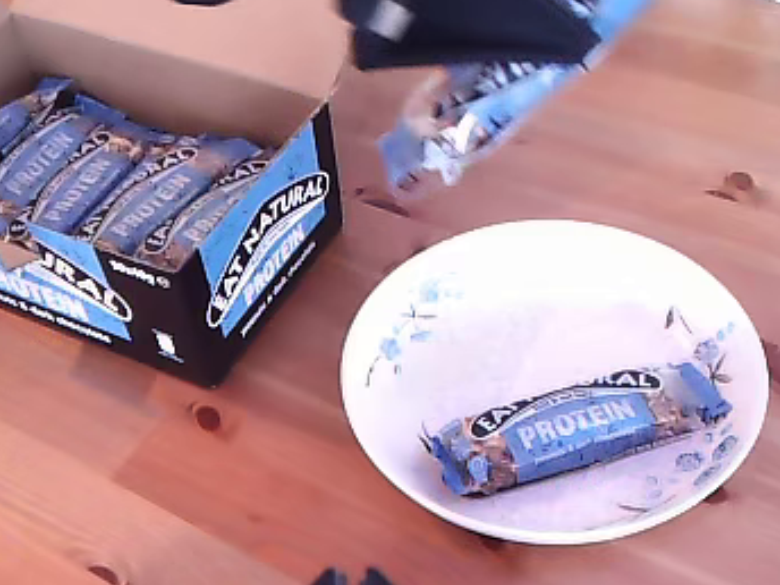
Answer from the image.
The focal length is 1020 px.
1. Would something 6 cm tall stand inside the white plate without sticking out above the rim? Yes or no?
No
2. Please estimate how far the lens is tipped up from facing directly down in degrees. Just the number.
45
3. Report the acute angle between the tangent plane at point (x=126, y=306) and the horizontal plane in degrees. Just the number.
89
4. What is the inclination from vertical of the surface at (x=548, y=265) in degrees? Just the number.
40
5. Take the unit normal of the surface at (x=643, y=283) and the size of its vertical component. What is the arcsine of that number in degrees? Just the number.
39
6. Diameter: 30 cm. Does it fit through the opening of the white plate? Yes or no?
No
